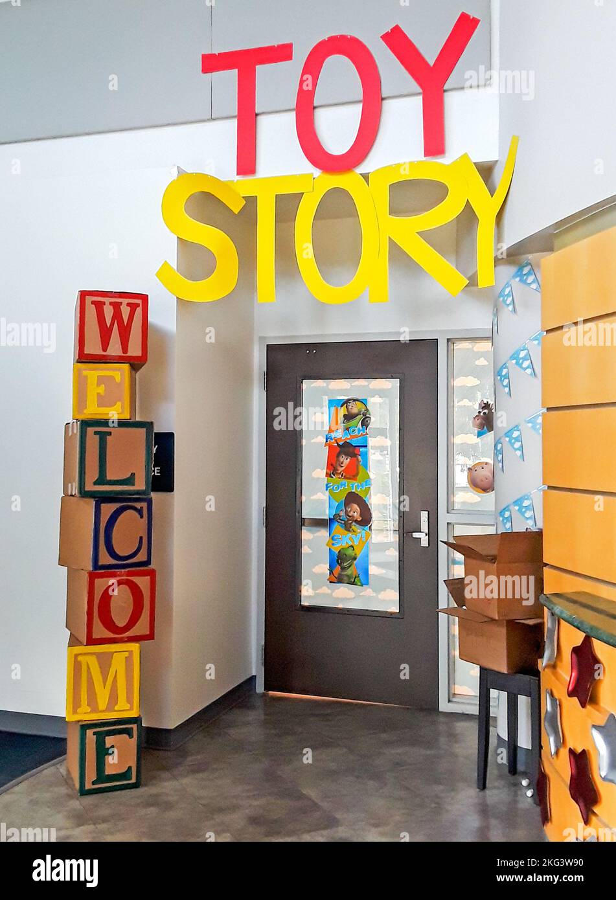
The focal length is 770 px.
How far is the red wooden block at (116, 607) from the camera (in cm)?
302.7
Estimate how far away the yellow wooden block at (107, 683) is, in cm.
302.3
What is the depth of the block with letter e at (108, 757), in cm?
301.4
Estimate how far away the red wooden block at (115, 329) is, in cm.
310.4
